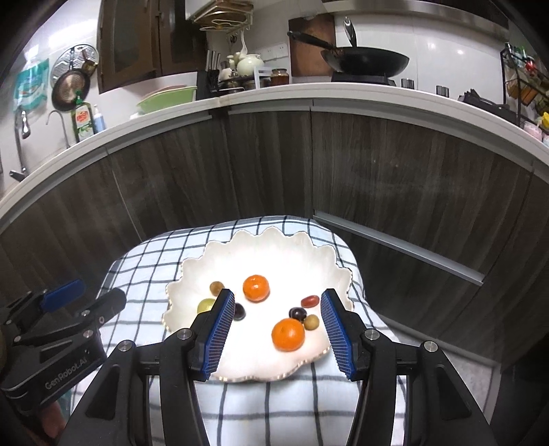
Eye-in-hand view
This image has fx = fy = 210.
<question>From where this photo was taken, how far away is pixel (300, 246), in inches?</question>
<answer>Around 14.9 inches.</answer>
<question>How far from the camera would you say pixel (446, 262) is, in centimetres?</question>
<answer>Around 43.5 centimetres.</answer>
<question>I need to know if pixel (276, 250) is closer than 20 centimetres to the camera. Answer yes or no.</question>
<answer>No.</answer>
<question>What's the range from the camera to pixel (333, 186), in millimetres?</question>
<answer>Around 570 millimetres.</answer>
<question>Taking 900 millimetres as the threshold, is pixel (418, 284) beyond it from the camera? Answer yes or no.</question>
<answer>No.</answer>
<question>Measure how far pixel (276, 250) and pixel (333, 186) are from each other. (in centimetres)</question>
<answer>Around 28.9 centimetres.</answer>
